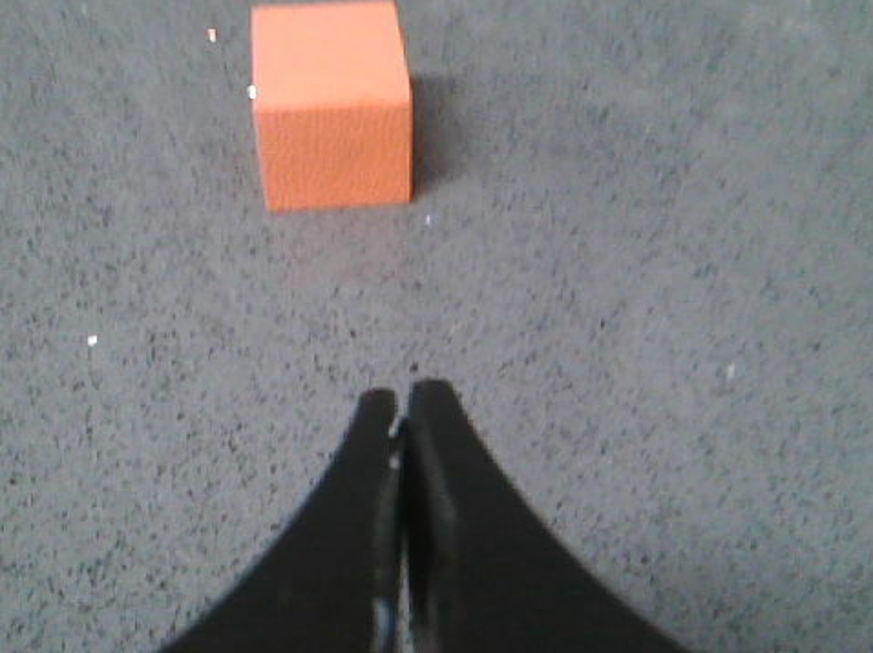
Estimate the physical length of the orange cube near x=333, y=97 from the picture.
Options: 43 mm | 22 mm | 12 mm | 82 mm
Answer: 82 mm
